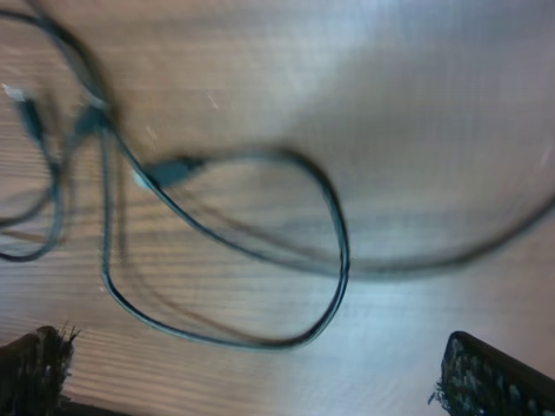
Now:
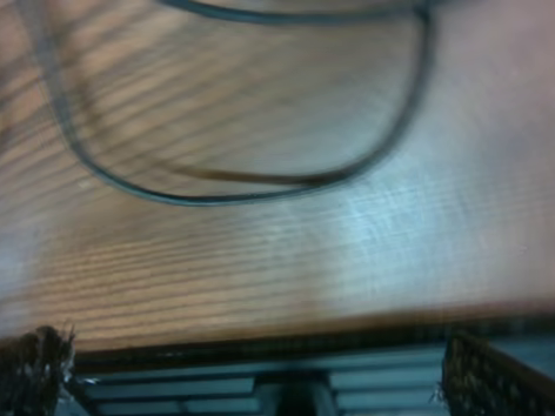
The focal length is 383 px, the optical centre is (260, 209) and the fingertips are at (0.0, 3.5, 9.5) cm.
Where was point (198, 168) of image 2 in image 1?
[181, 307]
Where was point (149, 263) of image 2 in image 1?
[127, 353]
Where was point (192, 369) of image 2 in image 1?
out of view
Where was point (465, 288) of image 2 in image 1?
out of view
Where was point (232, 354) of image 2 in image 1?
out of view
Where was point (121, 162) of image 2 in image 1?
[131, 285]
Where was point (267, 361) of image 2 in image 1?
out of view
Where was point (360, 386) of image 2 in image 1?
out of view
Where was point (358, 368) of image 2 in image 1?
out of view
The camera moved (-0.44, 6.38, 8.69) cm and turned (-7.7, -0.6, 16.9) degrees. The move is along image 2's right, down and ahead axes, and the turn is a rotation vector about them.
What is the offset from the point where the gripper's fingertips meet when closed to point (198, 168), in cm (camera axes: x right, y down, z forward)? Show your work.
In image 1: (181, 307)
Lens distortion: small
Without the rotation = (181, 307) rotated by (7.7, 0.6, -16.9) degrees = (211, 272)
Shift in y = 272 - 168 = 104 px
Pixels from centre = 272 - 209 = 63 px
Depth = (focal length * move down - pixels from centre * move ahead) / shift = (383 * 6.38 - 63 * 8.69) / 104 = (2443.54 - 547.47) / 104 = 1896.07 / 104 = 18.2 cm
Right of the camera = (x - centre x) * depth / focal length = (198 - 260) * 18.2 / 383 = -2.9 cm
Down from the camera = (y - centre y) * depth / focal length = (168 - 209) * 18.2 / 383 = -1.9 cm
Offset = (right, down, depth) - fingertips = (-2.9, -1.9, 18.2) - (0.0, 3.5, 9.5) = (-2.9, -5.4, 8.7) cm
Is that point where the fingertips would close? no
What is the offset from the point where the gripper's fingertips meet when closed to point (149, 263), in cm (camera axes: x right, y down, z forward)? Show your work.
In image 1: (127, 353)
Lens distortion: small
Without the rotation = (127, 353) rotated by (7.7, 0.6, -16.9) degrees = (175, 327)
Shift in y = 327 - 263 = 64 px
Pixels from centre = 327 - 209 = 118 px
Depth = (focal length * move down - pixels from centre * move ahead) / shift = (383 * 6.38 - 118 * 8.69) / 64 = (2443.54 - 1025.42) / 64 = 1418.12 / 64 = 22.2 cm
Right of the camera = (x - centre x) * depth / focal length = (149 - 260) * 22.2 / 383 = -6.4 cm
Down from the camera = (y - centre y) * depth / focal length = (263 - 209) * 22.2 / 383 = 3.1 cm
Offset = (right, down, depth) - fingertips = (-6.4, 3.1, 22.2) - (0.0, 3.5, 9.5) = (-6.4, -0.4, 12.7) cm
Is that point where the fingertips would close? no
